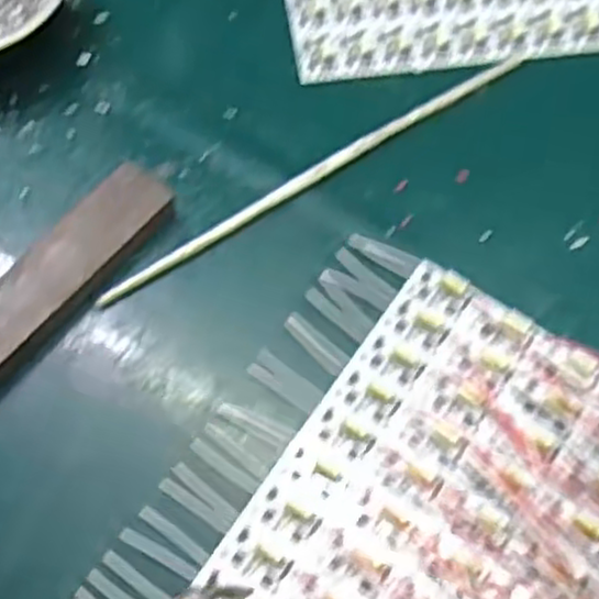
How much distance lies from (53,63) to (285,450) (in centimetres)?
26.2

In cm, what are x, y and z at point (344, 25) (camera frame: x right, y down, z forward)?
(2.6, -16.1, 47.6)

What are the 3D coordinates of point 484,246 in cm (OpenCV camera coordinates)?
(9.4, -2.7, 42.3)

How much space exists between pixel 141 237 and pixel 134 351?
60 mm

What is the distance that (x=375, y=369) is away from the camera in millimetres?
387

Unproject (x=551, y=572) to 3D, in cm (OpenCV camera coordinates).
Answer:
(10.6, 11.5, 35.1)

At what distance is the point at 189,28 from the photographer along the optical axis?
1.561 ft

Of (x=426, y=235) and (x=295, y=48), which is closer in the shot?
(x=426, y=235)

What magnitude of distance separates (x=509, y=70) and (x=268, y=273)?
0.195 meters

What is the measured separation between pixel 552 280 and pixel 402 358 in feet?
0.298

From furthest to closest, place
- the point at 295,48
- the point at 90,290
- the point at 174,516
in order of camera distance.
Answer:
the point at 295,48 > the point at 90,290 > the point at 174,516

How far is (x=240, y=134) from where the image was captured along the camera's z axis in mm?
447

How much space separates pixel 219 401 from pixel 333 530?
0.077 meters

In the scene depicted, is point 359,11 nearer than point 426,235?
No

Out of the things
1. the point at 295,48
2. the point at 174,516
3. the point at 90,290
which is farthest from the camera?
the point at 295,48

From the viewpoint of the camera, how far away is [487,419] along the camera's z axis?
0.381m

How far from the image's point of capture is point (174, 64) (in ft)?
1.525

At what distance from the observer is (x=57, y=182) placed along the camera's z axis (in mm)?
418

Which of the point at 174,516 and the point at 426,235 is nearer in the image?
the point at 174,516

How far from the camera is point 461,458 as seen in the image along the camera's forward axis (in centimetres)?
37.1

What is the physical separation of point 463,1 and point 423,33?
0.116 feet

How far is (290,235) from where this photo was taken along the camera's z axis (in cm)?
40.9

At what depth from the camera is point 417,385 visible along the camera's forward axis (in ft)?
1.266
